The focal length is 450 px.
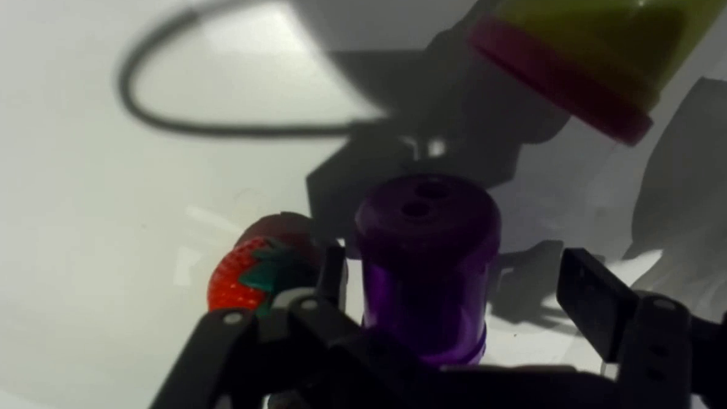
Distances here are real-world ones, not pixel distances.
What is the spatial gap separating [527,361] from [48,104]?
21.8 centimetres

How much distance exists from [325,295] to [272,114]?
66 millimetres

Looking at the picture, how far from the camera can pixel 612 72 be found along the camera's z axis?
9.3cm

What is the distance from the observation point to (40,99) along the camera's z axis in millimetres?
159

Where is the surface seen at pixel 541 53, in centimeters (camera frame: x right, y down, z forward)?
(3.8, -3.2, 9.5)

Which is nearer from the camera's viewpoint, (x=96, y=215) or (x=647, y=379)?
(x=647, y=379)

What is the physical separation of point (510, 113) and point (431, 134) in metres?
0.026

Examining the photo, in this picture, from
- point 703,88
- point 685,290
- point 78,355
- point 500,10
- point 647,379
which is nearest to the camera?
point 647,379

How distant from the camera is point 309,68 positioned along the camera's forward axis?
144 mm

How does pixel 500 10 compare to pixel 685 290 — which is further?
pixel 685 290

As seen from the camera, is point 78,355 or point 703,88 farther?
point 78,355

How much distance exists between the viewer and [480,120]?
147mm

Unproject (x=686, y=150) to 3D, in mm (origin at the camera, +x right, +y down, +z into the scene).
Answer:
(106, -18, 146)

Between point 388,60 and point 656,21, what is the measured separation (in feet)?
0.237

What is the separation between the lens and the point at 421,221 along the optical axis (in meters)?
0.129

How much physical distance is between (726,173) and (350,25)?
0.437 feet

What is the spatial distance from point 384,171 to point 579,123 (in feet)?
0.217

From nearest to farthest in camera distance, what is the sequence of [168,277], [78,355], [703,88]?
[703,88] < [168,277] < [78,355]

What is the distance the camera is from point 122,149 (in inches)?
6.55

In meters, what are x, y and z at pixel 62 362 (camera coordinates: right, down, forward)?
(-0.158, 0.083, 0.239)

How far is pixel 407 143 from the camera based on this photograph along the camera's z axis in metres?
0.154

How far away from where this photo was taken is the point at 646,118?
0.100m

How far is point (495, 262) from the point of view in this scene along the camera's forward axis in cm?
17.6
